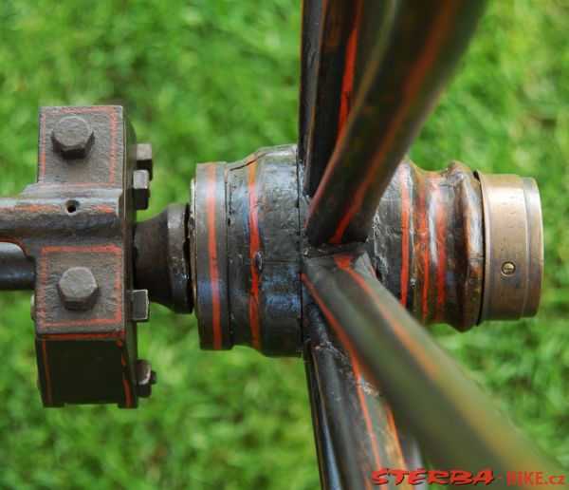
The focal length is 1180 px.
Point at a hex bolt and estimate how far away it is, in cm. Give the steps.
Location: (72, 137)
Opposite edges: (63, 118), (83, 157)
Span in pixels = √((83 - 63)² + (157 - 118)²) = 44 px
Real span ≈ 2.3 cm
Distance from the camera = focal length · real span / span in pixels = 1180 · 2.3 / 44 = 61.7 cm
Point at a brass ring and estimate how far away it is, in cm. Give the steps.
Location: (511, 248)
Opposite edges: (509, 176), (511, 318)
Span in pixels = √((511 - 509)² + (318 - 176)²) = 142 px
Real span ≈ 7.4 cm
Distance from the camera = focal length · real span / span in pixels = 1180 · 7.4 / 142 = 61.5 cm
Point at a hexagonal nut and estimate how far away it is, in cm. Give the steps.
Location: (78, 289)
Opposite edges: (71, 268), (84, 310)
Span in pixels = √((84 - 71)² + (310 - 268)²) = 44 px
Real span ≈ 2.2 cm
Distance from the camera = focal length · real span / span in pixels = 1180 · 2.2 / 44 = 59.0 cm
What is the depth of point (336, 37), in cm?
53.1
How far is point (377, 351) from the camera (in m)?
0.480
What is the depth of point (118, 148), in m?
0.616
